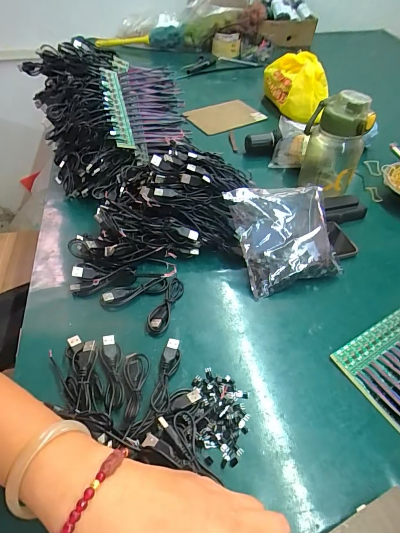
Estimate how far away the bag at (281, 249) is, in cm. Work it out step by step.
Edges: (239, 188), (271, 294)
Physical span ≈ 15.5 cm
Apparent span = √((271 − 239)² + (294 − 188)²) = 111 px
Focal length ≈ 340 px
Depth = focal length × physical span / apparent span = 340 × 15.5 / 111 = 47.5 cm
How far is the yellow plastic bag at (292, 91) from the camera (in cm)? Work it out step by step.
Edges: (300, 50), (300, 123)
Physical span ≈ 16.8 cm
Apparent span = 123 − 50 = 73 px
Depth = focal length × physical span / apparent span = 340 × 16.8 / 73 = 78.2 cm
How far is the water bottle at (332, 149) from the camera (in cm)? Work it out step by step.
Edges: (365, 94), (324, 197)
Physical span ≈ 18.3 cm
Apparent span = √((365 − 324)² + (197 − 94)²) = 111 px
Depth = focal length × physical span / apparent span = 340 × 18.3 / 111 = 56.1 cm
